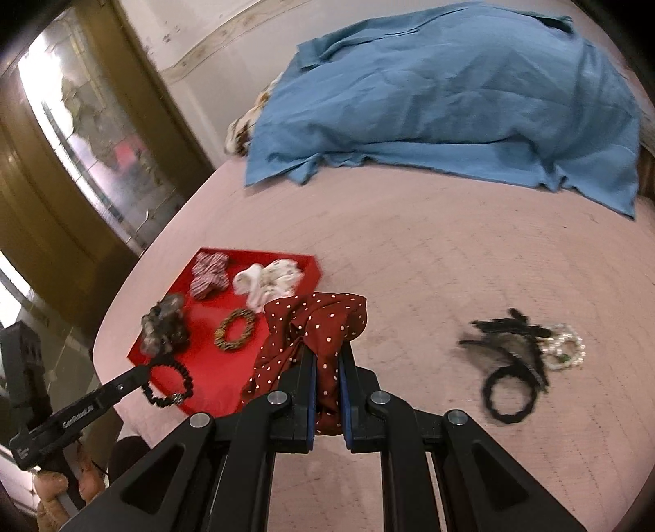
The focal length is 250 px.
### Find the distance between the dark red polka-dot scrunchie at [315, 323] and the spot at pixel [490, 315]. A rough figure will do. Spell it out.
two hundred eleven millimetres

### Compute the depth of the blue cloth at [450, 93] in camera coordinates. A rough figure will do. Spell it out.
three hundred fourteen millimetres

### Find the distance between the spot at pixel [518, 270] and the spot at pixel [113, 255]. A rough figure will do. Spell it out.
one thousand two hundred ten millimetres

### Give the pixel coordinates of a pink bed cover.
[450, 253]

